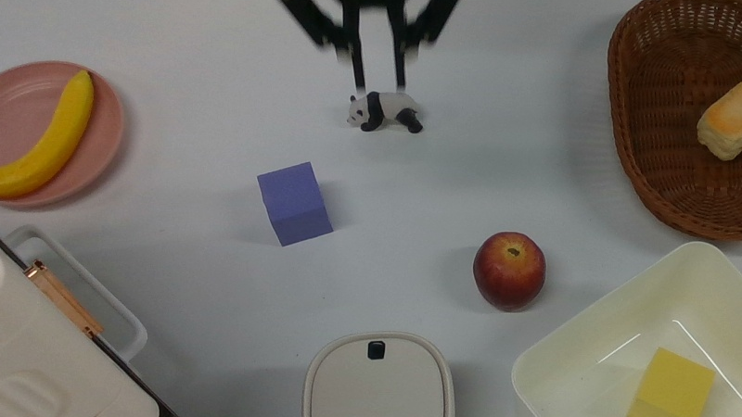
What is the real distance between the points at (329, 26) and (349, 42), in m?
0.02
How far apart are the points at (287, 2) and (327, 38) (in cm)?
4.0
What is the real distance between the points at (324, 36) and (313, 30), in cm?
0.9
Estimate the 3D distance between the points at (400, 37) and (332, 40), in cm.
5.1
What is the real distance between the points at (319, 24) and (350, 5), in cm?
3.1
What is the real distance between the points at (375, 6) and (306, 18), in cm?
5.1
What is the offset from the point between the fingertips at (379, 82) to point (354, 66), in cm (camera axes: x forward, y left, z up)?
-2.7, 1.6, 0.6
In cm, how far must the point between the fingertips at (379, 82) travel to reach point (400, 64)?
3.2
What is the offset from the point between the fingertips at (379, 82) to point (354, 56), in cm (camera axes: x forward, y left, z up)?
-3.5, 1.5, 1.1
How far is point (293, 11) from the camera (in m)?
0.59
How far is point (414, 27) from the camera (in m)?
0.62
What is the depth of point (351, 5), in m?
0.59
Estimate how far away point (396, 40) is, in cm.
62.1
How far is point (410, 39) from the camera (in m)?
0.62
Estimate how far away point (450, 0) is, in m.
0.60
